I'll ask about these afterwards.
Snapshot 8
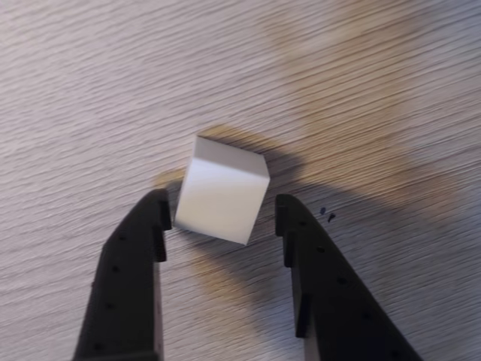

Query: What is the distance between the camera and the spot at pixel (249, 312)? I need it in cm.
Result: 14.9
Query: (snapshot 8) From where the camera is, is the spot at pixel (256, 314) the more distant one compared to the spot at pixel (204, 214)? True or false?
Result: True
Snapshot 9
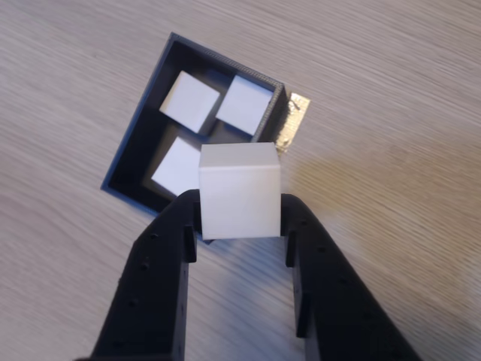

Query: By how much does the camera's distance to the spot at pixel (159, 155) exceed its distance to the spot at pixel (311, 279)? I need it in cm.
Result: 10.7
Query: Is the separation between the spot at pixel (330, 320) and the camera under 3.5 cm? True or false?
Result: False
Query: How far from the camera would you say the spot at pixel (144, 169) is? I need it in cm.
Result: 18.5
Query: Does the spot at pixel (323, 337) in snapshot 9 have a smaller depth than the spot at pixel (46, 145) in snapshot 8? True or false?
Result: True
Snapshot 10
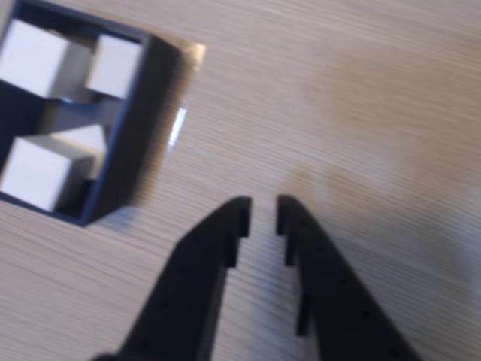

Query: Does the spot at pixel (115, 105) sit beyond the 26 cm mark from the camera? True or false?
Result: False
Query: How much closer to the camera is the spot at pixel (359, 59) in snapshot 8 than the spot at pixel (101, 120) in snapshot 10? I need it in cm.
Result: 4.4
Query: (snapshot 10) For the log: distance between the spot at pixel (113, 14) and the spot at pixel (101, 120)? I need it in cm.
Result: 6.7
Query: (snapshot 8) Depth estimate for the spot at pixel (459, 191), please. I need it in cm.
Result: 13.6
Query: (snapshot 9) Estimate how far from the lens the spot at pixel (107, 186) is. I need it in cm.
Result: 16.6
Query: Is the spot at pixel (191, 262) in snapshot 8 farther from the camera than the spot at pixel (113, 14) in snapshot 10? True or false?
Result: False
